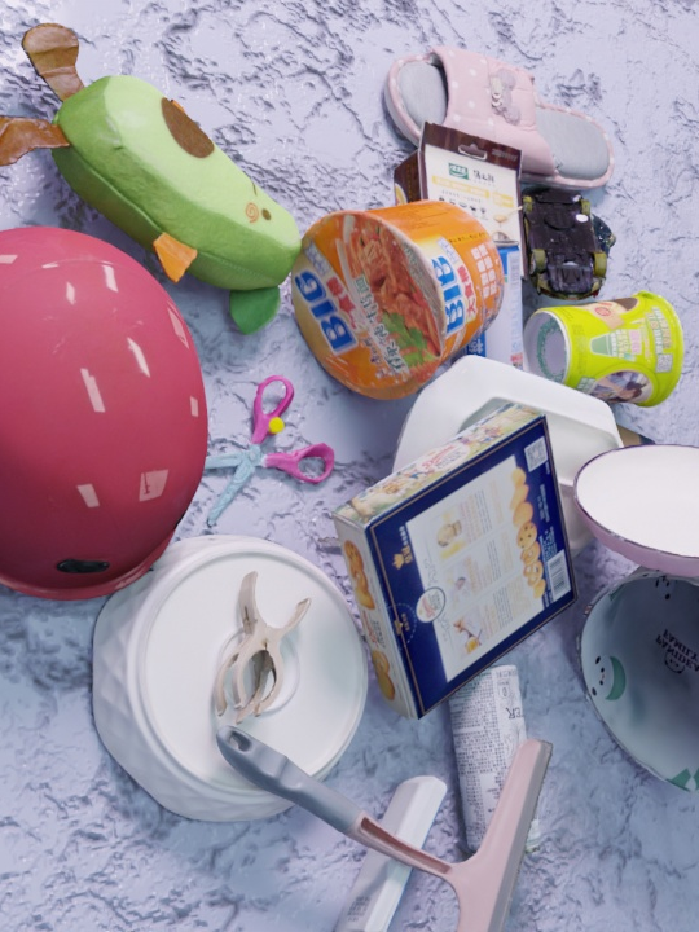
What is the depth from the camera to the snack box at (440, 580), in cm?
90.0
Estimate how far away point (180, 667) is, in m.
0.81
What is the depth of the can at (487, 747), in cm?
94.2
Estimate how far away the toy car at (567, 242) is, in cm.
111.5
